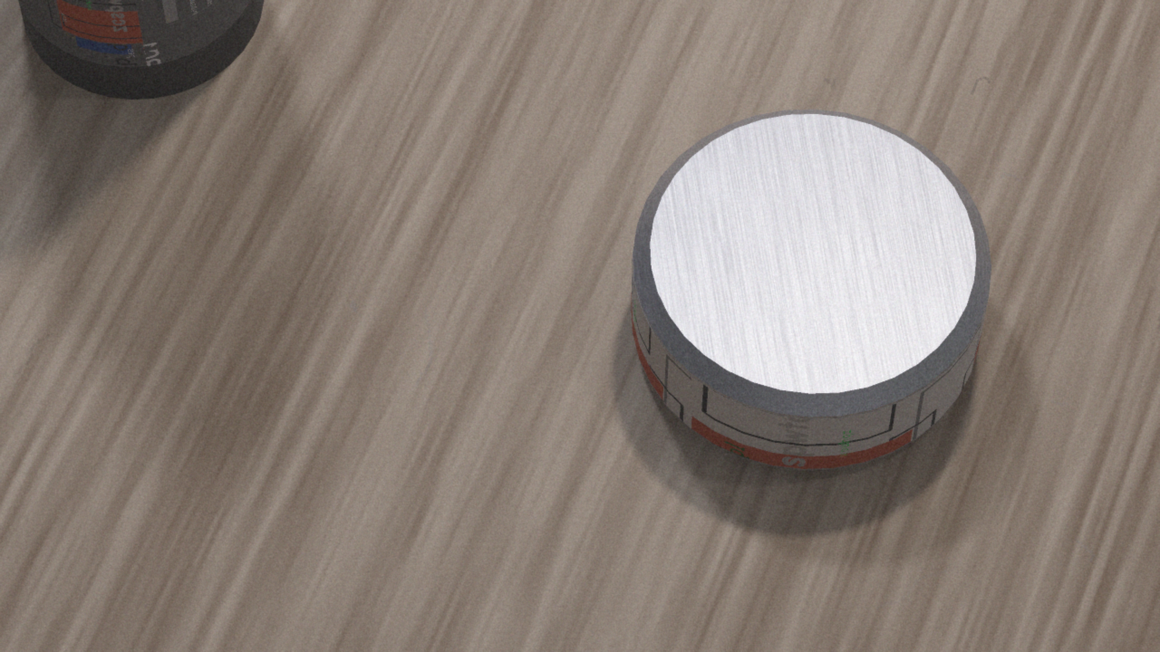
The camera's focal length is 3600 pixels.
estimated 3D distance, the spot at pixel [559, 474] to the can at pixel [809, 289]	0.075 m.
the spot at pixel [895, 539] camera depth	0.851 m.
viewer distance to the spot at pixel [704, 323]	0.840 m.
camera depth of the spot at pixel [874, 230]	0.853 m.
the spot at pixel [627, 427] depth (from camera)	0.866 m.
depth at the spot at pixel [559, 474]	0.860 m.
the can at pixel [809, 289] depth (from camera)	0.844 m.
